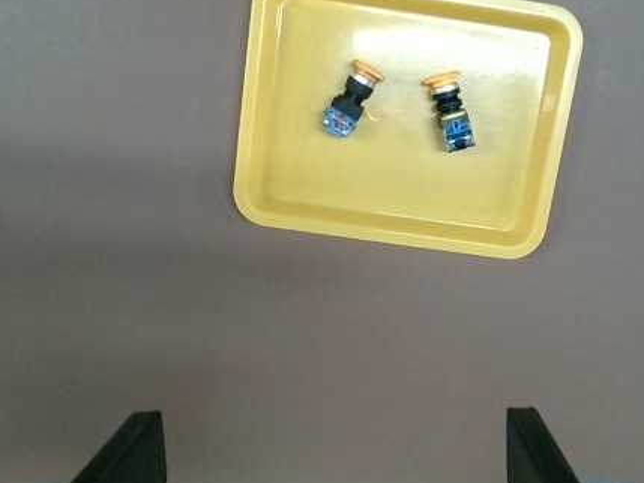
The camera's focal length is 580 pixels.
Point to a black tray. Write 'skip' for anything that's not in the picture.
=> skip
